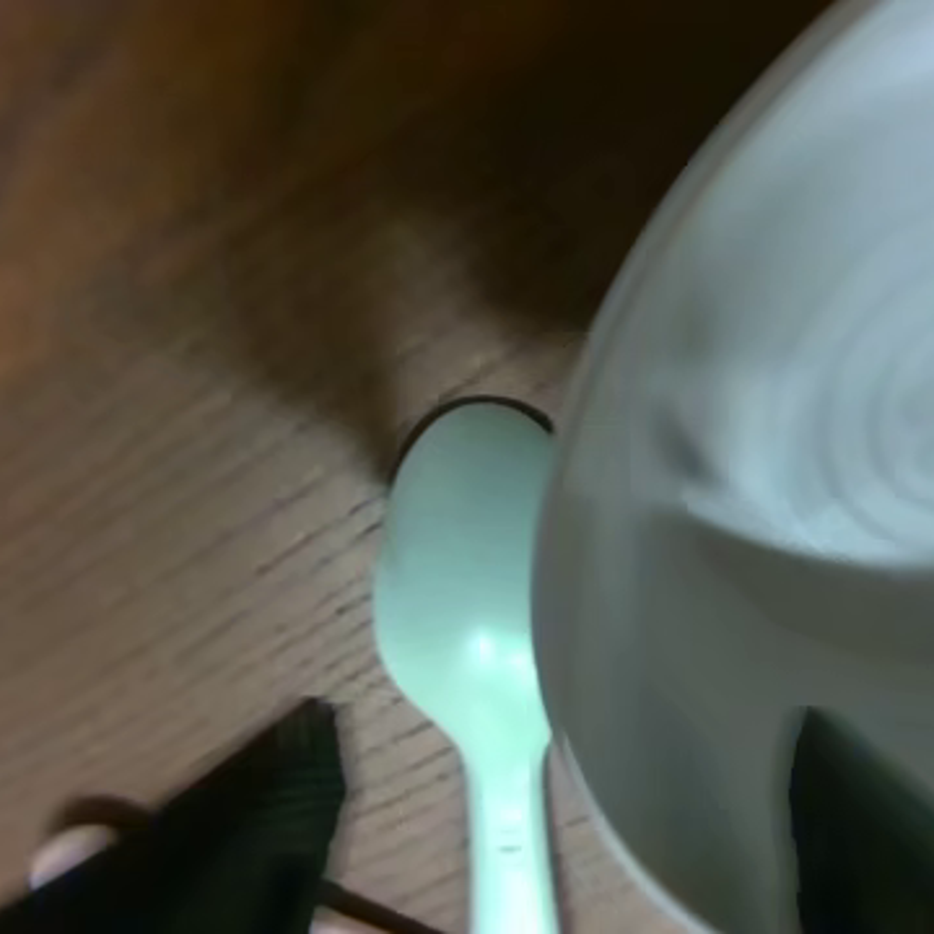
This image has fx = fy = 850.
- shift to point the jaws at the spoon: left: 1.4cm and up: 1.2cm
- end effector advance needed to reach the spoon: 2.8cm
